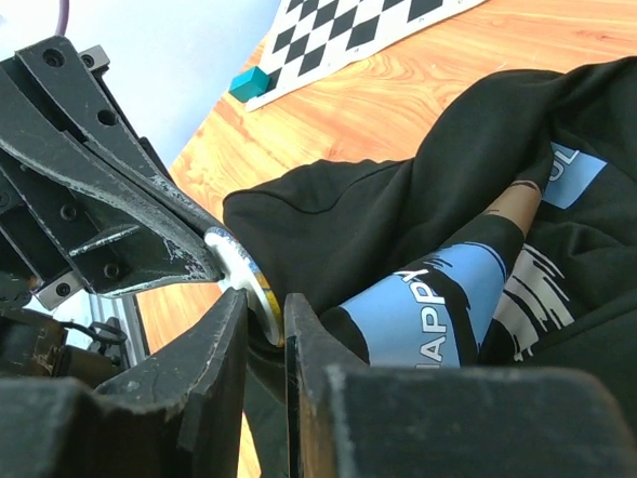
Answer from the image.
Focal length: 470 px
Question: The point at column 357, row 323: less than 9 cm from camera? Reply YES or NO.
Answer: NO

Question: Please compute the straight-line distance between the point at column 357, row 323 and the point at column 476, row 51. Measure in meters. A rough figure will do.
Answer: Approximately 0.29 m.

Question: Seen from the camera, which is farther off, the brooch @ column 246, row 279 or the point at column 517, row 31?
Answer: That's the point at column 517, row 31.

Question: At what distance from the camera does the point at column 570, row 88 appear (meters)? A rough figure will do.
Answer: About 0.26 m.

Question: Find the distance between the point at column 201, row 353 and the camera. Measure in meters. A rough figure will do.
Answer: Roughly 0.09 m from the viewpoint.

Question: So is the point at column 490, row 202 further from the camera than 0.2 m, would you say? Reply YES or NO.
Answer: YES

